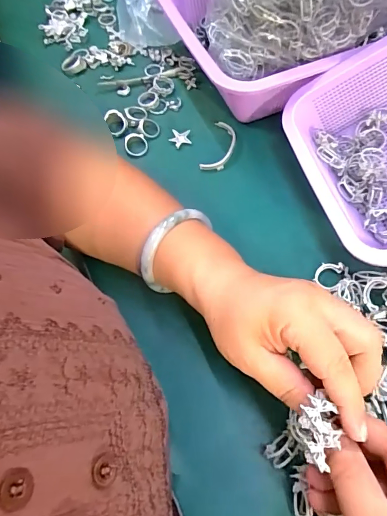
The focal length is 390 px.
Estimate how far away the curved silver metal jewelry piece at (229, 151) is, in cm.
41.0
